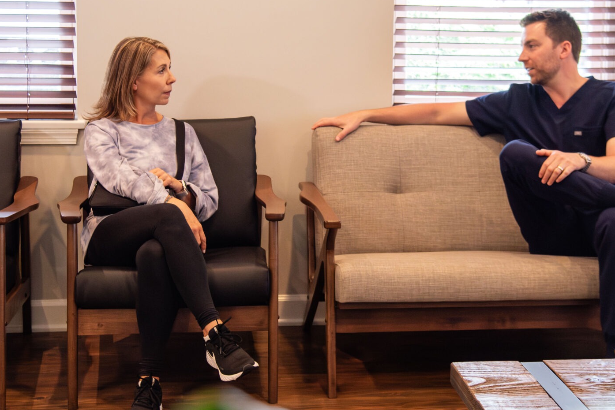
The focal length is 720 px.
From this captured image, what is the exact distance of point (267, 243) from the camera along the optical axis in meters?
3.11

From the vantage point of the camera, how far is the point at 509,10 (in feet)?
10.5

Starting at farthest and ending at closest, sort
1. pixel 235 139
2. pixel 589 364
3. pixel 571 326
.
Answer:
1. pixel 235 139
2. pixel 571 326
3. pixel 589 364

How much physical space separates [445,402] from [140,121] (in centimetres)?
149

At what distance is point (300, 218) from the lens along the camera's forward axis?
3.19m

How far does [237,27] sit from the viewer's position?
9.99 feet

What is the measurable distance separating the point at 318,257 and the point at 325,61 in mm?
873

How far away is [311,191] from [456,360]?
0.85 meters

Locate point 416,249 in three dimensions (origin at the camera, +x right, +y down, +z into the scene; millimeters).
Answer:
(422, 170, 2819)

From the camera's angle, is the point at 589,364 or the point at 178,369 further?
the point at 178,369

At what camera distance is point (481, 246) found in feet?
9.37

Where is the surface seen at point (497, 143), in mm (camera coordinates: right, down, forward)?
(774, -253, 2926)

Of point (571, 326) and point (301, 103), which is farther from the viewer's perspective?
point (301, 103)

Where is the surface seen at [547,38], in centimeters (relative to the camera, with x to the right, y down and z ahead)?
(93, -64, 274)

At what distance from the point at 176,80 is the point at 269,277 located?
106 cm

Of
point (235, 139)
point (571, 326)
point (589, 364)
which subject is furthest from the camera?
point (235, 139)

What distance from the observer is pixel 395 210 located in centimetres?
283

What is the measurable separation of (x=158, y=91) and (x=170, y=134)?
168 mm

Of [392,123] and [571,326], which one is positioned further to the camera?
[392,123]

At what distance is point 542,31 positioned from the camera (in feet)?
9.02

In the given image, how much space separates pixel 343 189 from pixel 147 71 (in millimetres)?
872

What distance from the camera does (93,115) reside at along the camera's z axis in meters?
2.76

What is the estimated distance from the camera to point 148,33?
302 cm
